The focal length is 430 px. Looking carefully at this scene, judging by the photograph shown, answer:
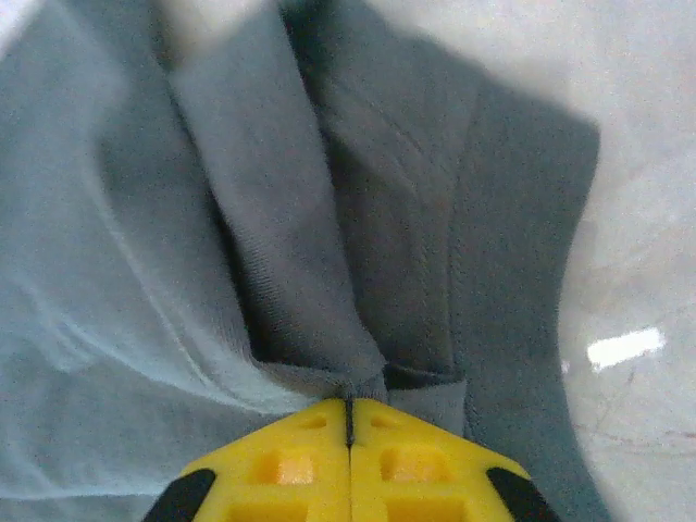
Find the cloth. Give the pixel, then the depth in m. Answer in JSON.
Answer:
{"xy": [271, 218], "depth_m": 0.098}

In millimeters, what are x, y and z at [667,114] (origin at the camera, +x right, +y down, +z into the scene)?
(64, -29, 84)

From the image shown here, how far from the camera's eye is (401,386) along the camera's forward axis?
0.107m

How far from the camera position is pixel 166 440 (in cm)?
13.7

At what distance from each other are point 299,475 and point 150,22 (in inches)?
4.50

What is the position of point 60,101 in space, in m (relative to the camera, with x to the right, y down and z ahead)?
(-0.082, -0.047, 0.123)

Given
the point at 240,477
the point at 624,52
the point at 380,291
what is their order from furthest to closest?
the point at 380,291
the point at 624,52
the point at 240,477

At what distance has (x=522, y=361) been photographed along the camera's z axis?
105mm

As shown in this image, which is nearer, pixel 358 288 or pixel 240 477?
pixel 240 477

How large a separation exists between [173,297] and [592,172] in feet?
0.324

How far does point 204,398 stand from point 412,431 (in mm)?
76

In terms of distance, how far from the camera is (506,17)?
8.7cm

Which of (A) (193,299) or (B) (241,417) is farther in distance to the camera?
(B) (241,417)

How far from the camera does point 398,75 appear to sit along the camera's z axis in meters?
0.097

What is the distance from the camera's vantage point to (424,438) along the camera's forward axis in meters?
0.072

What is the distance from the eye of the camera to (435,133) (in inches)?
3.84

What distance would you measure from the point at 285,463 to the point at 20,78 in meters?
0.139

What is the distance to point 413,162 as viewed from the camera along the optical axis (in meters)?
0.100
